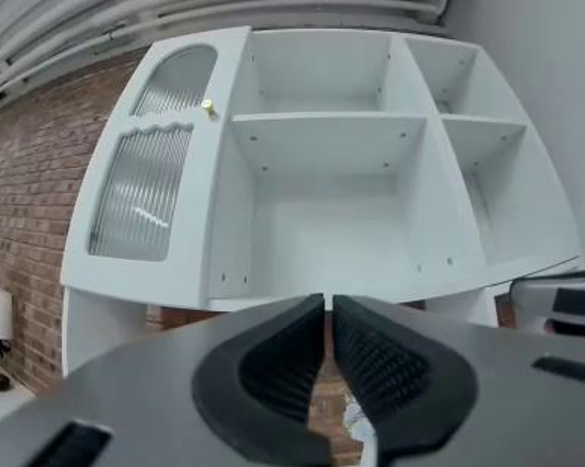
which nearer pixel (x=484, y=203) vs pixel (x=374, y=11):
pixel (x=484, y=203)
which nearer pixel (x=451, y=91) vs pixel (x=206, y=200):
pixel (x=206, y=200)
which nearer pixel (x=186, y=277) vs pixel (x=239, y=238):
pixel (x=186, y=277)
